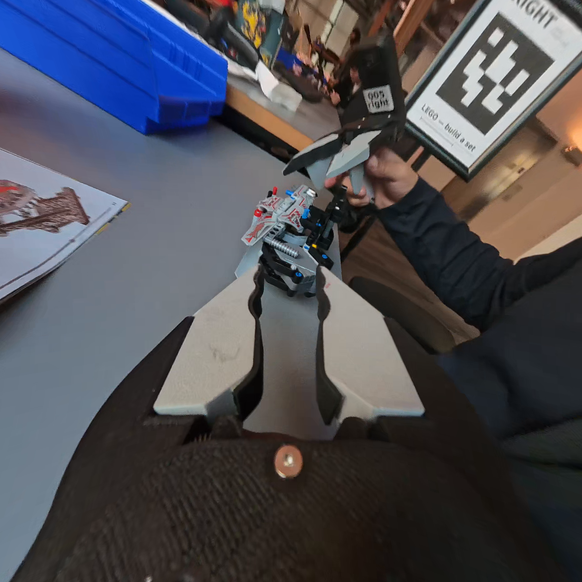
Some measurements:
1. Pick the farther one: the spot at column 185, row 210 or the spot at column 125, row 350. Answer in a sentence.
Comparing how far the spot at column 185, row 210 and the spot at column 125, row 350 are from the camera, the farther is the spot at column 185, row 210.
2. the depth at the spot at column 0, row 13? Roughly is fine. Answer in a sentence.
Seen from the camera, the spot at column 0, row 13 lies at a depth of 11 inches.
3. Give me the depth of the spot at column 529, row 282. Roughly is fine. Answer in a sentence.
The spot at column 529, row 282 sits 13 inches from the camera.
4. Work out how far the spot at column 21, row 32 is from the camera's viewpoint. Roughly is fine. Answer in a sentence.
Measured from the camera, the spot at column 21, row 32 is 11 inches away.
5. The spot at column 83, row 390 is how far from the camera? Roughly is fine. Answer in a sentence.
From the lens, the spot at column 83, row 390 is about 5 inches away.
